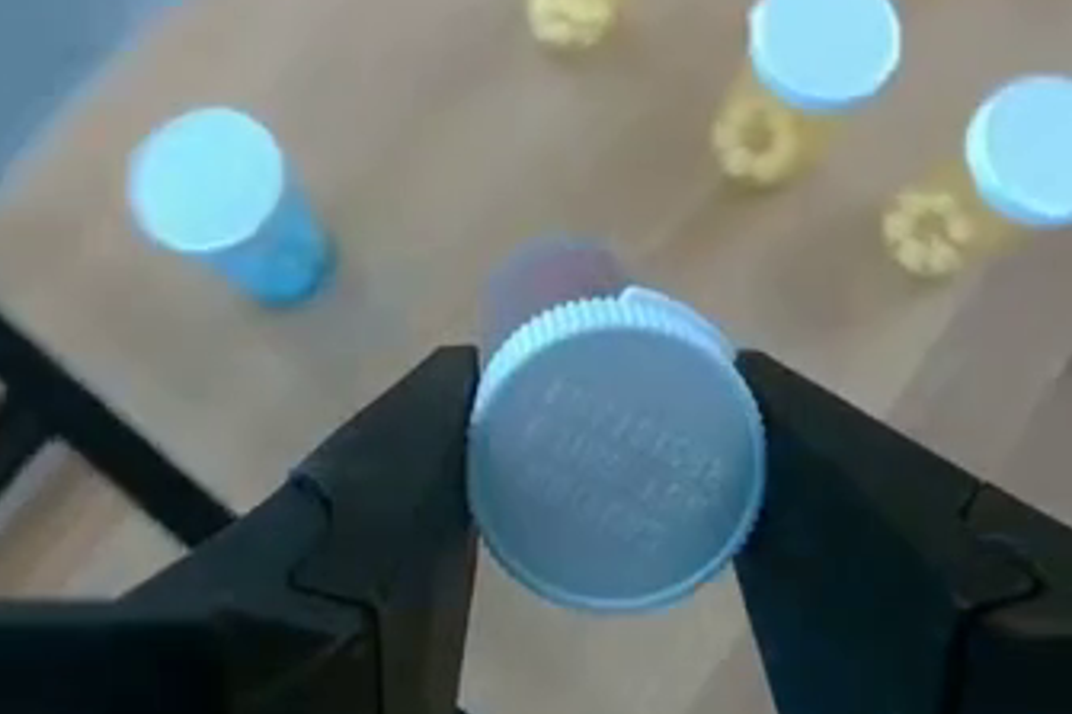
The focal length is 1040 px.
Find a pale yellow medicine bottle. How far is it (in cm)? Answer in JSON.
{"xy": [824, 20], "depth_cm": 18.6}
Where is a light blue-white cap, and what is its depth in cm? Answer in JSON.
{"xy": [1044, 142], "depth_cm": 18.1}
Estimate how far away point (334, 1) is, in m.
0.253
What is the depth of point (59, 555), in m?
0.354
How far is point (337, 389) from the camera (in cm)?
22.9
